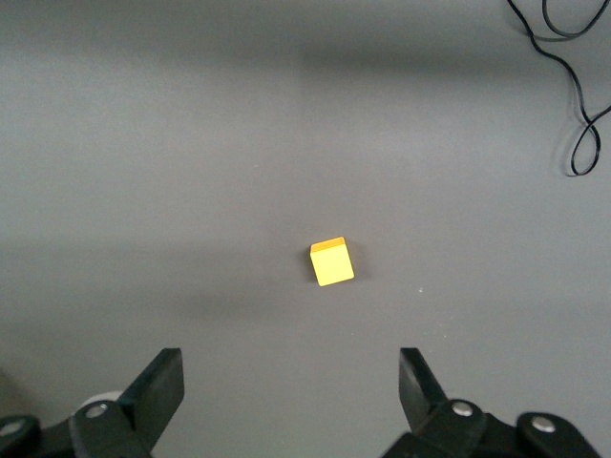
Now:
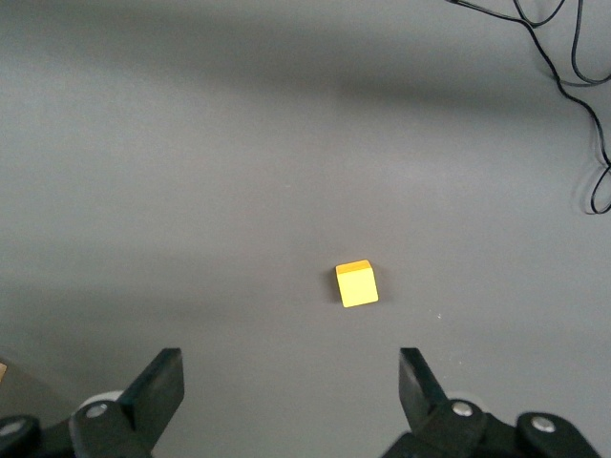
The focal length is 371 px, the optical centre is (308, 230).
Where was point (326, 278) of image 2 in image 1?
[301, 257]
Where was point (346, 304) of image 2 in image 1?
[321, 283]
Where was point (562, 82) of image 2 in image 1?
[536, 38]
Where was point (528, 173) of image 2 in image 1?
[504, 137]
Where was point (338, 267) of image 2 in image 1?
[313, 246]
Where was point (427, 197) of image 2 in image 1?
[400, 169]
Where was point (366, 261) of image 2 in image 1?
[341, 238]
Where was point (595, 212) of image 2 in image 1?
[576, 174]
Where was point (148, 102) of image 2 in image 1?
[106, 87]
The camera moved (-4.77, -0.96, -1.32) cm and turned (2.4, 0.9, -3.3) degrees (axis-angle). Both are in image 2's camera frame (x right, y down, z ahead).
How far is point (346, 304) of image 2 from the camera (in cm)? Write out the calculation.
Match in image 1: (321, 283)
Lens distortion: small
Without the rotation = (321, 283) rotated by (-2.4, -0.9, 3.3) degrees = (312, 299)
Disparity in x = 312 - 346 = -34 px
Pixels from centre = 312 - 308 = 4 px
Depth = (focal length * move right - pixels from centre * move ahead) / disparity = (371 * (-4.77) - 4 * (-1.32)) / (-34) = (-1769.67 - (-5.28)) / (-34) = -1764.39 / (-34) = 51.9 cm
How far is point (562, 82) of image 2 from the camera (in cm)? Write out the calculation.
Match in image 1: (536, 38)
Lens distortion: small
Without the rotation = (536, 38) rotated by (-2.4, -0.9, 3.3) degrees = (534, 72)
Disparity in x = 534 - 562 = -28 px
Pixels from centre = 534 - 308 = 226 px
Depth = (focal length * move right - pixels from centre * move ahead) / disparity = (371 * (-4.77) - 226 * (-1.32)) / (-28) = (-1769.67 - (-298.32)) / (-28) = -1471.35 / (-28) = 52.5 cm
